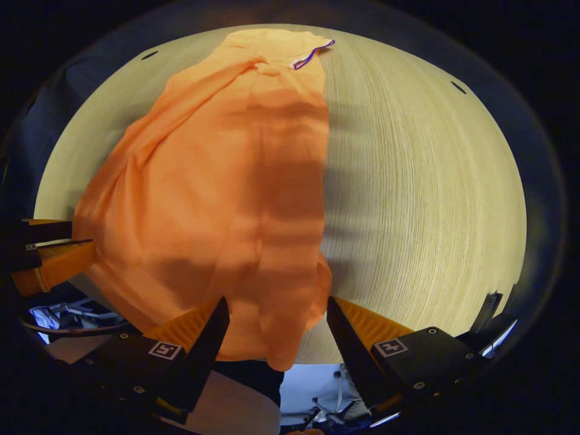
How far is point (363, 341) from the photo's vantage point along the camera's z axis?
0.08 metres

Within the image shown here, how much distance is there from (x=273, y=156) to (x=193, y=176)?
0.238 feet

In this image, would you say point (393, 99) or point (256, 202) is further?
point (393, 99)

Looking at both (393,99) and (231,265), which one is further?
(393,99)

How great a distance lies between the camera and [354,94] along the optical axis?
0.606ft

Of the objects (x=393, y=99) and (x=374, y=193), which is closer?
(x=374, y=193)

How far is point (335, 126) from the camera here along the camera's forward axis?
172mm

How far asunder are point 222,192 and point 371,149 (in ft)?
0.48

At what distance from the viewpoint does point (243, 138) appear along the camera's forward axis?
0.516 ft

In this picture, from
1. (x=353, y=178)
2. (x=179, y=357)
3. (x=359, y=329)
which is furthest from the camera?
(x=353, y=178)

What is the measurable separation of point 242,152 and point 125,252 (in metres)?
0.16

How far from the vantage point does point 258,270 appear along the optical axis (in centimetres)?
14.2

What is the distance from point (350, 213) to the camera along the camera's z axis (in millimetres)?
159

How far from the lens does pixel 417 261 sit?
155 mm

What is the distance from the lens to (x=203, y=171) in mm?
151

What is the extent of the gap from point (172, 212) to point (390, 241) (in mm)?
193

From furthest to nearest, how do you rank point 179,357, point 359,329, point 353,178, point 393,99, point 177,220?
point 393,99
point 353,178
point 177,220
point 359,329
point 179,357

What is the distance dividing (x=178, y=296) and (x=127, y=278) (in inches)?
2.52

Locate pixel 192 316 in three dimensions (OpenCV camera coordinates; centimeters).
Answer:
(-6.5, 7.7, 10.4)

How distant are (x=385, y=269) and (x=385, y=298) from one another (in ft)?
0.10

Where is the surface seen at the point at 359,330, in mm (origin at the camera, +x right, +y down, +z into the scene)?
(42, 74, 91)

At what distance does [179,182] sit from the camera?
0.491 ft

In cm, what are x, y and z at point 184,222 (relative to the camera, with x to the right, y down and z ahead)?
(-8.6, 0.4, 14.3)
